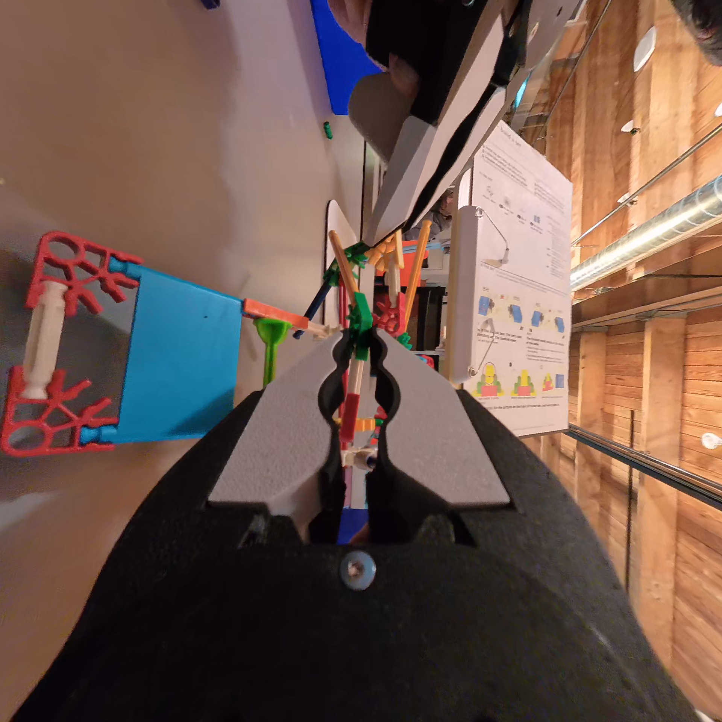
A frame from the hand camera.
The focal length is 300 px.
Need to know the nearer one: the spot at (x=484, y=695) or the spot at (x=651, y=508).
spot at (x=484, y=695)

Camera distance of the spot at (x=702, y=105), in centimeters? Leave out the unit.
280.4

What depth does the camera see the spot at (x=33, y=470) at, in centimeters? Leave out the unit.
9.5

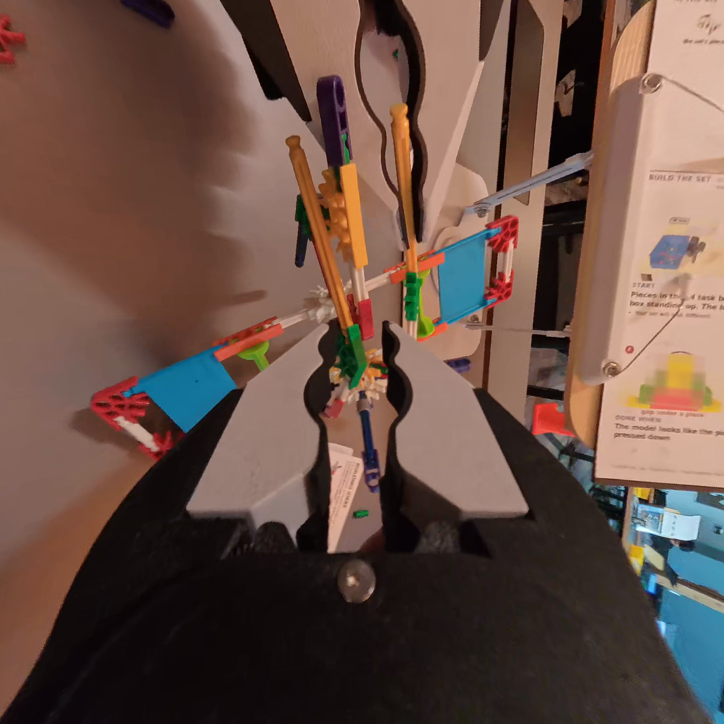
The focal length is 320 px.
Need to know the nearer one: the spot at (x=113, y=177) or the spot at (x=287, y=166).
spot at (x=113, y=177)

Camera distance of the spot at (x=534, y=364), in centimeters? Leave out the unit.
302.0

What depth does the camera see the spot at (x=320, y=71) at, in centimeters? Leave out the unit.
10.2

